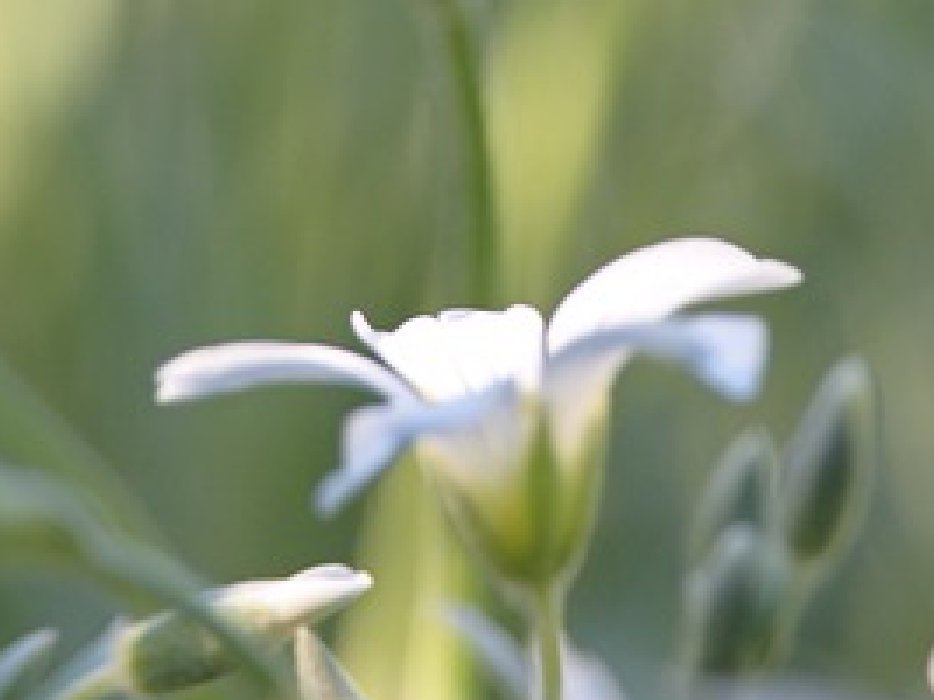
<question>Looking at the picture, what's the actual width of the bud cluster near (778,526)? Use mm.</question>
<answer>I'd put it at 5 mm.</answer>
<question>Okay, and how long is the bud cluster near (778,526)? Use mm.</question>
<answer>That's around 11 mm.</answer>
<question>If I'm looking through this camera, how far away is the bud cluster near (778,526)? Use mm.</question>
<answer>It's about 171 mm away.</answer>
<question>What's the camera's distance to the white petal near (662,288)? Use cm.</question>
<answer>Maybe 15.4 cm.</answer>
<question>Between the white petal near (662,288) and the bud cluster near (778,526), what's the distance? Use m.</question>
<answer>Around 0.020 m.</answer>
